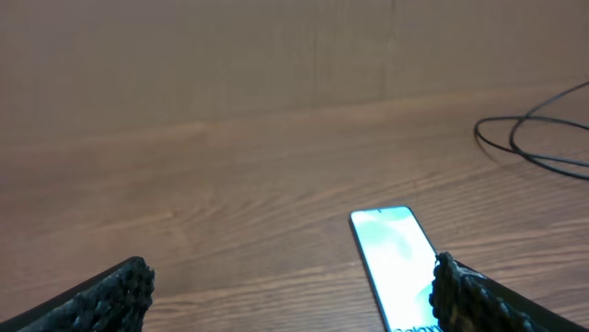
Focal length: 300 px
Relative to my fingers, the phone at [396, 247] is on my right.
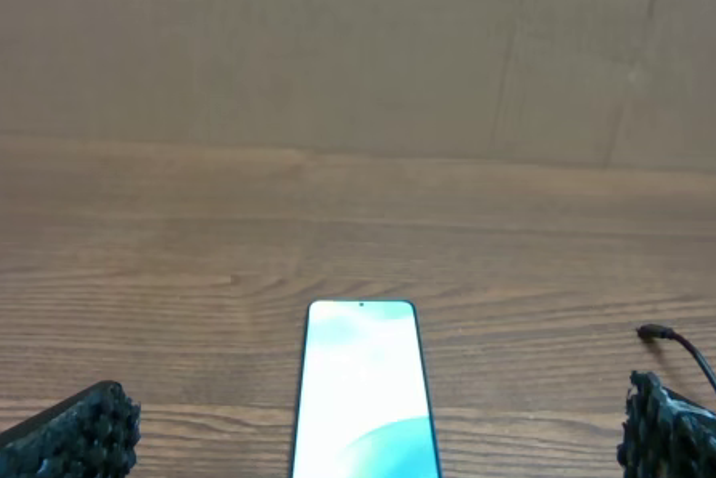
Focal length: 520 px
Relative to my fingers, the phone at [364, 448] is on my left.
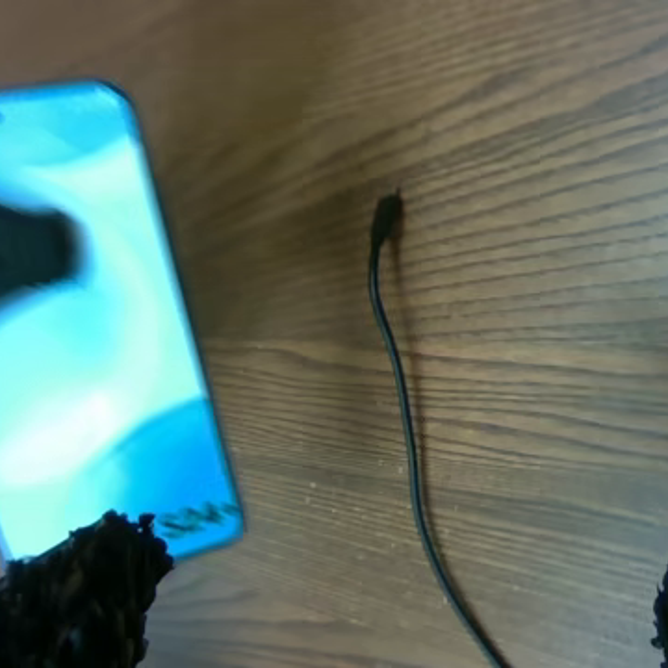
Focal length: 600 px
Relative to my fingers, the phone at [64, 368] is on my left.
